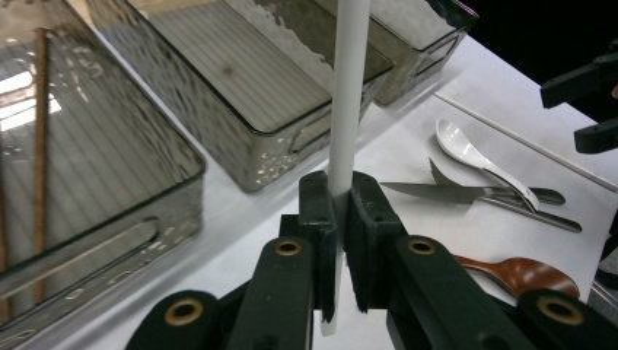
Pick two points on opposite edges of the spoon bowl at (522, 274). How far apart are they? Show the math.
Real size ≈ 3.4 cm
Edge pixels: (516, 296), (517, 257)
Apparent size = sqrt((517 - 516)^2 + (296 - 257)^2) = 39 px
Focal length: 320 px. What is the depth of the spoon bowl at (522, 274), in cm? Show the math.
Depth = focal length * real size / apparent size = 320 * 3.4 / 39 = 27.9 cm
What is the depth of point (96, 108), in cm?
26.1
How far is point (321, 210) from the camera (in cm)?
8.4
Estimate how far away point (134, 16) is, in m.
0.237
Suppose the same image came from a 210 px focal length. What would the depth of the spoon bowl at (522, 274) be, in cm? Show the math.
Depth = focal length * real size / apparent size = 210 * 3.4 / 39 = 18.3 cm
